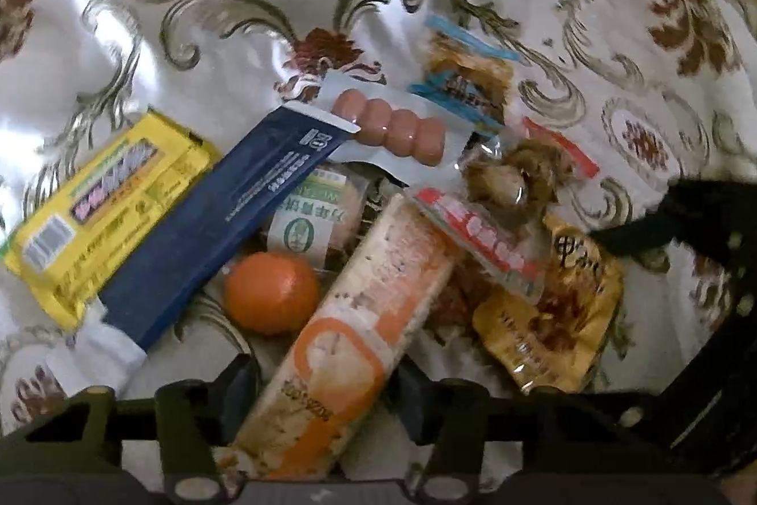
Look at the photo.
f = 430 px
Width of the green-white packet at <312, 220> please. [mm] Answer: Best guess: 34 mm.
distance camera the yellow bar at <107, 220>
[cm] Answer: The yellow bar at <107, 220> sits about 16.8 cm away.
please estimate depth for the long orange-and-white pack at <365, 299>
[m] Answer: Depth: 0.144 m.
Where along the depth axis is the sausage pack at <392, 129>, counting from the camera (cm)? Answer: I'd estimate 21.0 cm.
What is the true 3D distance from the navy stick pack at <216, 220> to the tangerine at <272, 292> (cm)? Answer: roughly 4.0 cm
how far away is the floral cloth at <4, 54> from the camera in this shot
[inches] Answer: Depth: 6.5 in.
